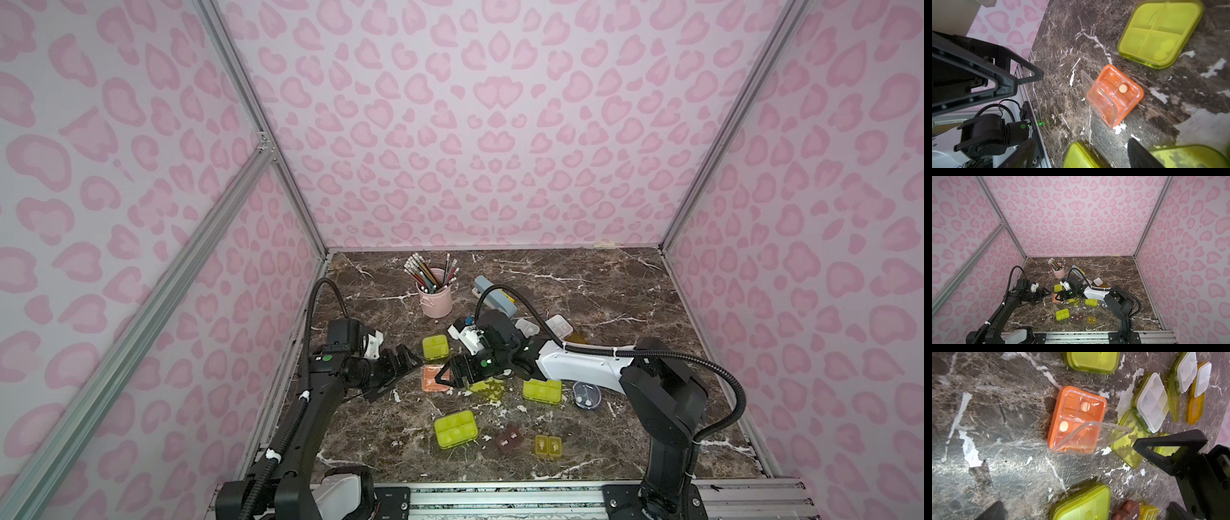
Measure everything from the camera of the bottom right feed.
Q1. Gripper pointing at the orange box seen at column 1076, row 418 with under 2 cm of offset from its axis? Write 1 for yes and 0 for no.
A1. 1

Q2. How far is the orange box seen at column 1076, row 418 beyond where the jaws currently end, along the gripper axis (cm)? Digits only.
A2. 10.4

